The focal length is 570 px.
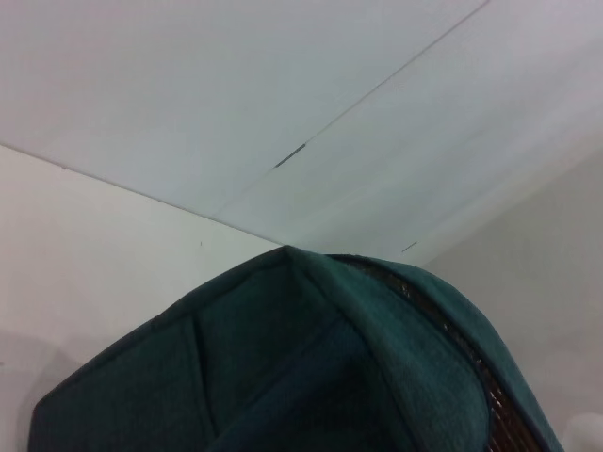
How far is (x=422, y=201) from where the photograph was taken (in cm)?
105.9

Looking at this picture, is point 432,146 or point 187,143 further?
point 432,146

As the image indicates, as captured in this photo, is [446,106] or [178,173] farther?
[446,106]

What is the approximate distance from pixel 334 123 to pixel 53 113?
0.310 m

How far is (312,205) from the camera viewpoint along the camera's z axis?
0.805m

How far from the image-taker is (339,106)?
1.994ft

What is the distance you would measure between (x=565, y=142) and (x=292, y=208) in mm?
741

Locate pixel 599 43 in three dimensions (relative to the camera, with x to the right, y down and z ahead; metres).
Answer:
(0.436, -0.266, 0.829)

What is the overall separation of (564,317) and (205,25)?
135.7 centimetres

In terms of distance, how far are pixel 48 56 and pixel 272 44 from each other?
17.5 cm

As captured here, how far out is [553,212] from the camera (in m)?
1.513

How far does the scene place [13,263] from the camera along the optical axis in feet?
1.154

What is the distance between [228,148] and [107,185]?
121mm

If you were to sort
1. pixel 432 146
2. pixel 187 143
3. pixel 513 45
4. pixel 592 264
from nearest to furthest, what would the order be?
pixel 187 143, pixel 513 45, pixel 432 146, pixel 592 264

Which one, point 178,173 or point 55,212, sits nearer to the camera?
point 55,212

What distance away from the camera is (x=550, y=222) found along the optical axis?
151.3 centimetres

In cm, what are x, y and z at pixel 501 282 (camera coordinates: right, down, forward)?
(54.9, 14.5, 153.8)

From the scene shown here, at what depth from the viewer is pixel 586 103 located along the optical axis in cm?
105.0

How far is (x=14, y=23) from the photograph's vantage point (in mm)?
337

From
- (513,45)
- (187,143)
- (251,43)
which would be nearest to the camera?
(251,43)

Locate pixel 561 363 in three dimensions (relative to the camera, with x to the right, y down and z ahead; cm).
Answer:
(67.6, 34.3, 147.5)

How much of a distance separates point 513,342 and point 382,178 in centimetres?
88.2

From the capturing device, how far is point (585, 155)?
1443 mm
